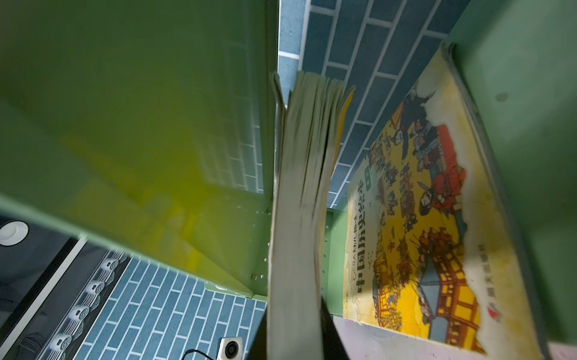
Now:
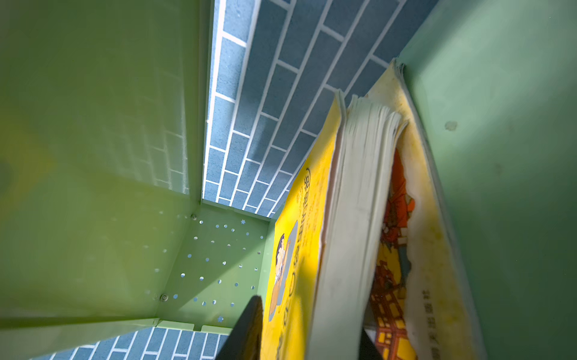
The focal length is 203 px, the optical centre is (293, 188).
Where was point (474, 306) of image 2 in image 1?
[523, 250]
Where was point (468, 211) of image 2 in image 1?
[518, 173]
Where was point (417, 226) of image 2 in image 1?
[469, 192]
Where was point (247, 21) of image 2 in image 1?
[298, 36]
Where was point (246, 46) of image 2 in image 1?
[299, 57]
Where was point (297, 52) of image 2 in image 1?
[345, 50]
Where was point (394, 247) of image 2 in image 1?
[451, 213]
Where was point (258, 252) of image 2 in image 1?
[325, 240]
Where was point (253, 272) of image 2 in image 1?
[323, 257]
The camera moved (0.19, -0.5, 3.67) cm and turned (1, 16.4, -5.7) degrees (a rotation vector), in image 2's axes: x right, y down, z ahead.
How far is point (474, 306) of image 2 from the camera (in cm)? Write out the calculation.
Match in image 1: (523, 250)
Lens distortion: small, but non-square pixels can throw off triangulation
Estimated depth ≈ 7.3 cm
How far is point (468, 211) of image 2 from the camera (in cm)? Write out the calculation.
Match in image 1: (518, 173)
Lens distortion: small
Corrected for the turn = (518, 173) rotated by (-1, -16.4, 5.7) degrees = (418, 195)
Parallax in x = 418 − 468 = -50 px
Pixels from centre = 418 − 293 = 125 px
Depth = (focal length × move right − pixels from centre × move ahead) ÷ parallax = (203 × 0.19 − 125 × 3.67) ÷ (-50) = (38.57 − 458.75) ÷ (-50) = -420.18 ÷ (-50) = 8.4 cm
